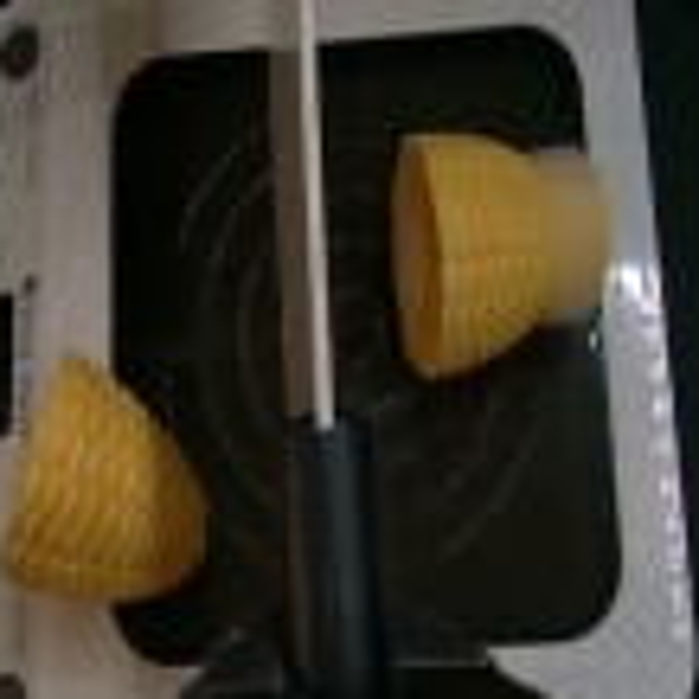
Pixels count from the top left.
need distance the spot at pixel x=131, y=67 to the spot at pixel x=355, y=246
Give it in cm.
6.5cm

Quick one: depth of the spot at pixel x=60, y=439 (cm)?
18.5cm

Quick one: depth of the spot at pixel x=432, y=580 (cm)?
21.5cm

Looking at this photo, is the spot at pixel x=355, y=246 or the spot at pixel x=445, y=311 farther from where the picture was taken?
the spot at pixel x=355, y=246

